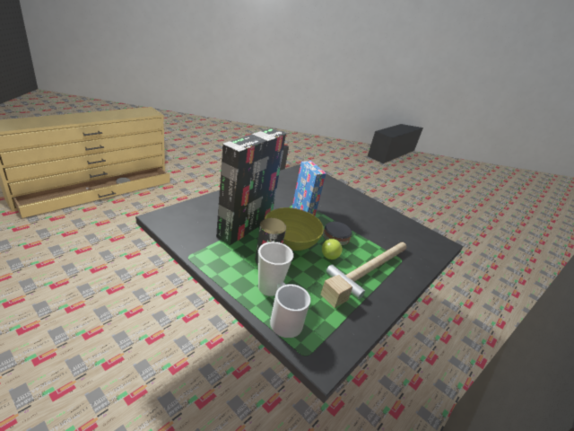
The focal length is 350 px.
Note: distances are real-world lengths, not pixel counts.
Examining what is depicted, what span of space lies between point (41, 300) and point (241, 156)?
125.1 cm

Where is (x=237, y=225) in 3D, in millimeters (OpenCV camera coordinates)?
(-136, 28, 957)

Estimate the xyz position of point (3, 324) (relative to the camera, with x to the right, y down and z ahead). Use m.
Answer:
(-1.112, 0.427, 1.374)

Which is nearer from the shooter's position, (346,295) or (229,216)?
(346,295)

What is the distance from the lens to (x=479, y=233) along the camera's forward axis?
2.601 m

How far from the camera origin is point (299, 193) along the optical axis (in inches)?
44.81

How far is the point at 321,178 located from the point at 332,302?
1.267 feet

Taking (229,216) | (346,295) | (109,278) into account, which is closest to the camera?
(346,295)

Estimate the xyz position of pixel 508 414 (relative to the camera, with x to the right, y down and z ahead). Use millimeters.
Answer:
(390, 351, 619)

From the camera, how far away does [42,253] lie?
1.718 meters

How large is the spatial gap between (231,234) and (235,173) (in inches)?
7.28

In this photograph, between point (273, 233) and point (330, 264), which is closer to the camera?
point (273, 233)

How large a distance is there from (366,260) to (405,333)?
86.0cm

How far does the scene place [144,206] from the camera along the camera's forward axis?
2.184 metres

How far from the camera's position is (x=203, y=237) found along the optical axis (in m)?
0.984

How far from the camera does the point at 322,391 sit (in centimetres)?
66.2

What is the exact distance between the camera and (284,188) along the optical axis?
1.306m

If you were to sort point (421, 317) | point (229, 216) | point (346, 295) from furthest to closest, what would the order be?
1. point (421, 317)
2. point (229, 216)
3. point (346, 295)

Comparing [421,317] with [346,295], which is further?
[421,317]

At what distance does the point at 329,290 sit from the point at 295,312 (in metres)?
0.159

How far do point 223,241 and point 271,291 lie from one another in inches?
9.10

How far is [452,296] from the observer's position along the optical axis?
195.8 centimetres

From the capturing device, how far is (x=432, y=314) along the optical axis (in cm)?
181.4
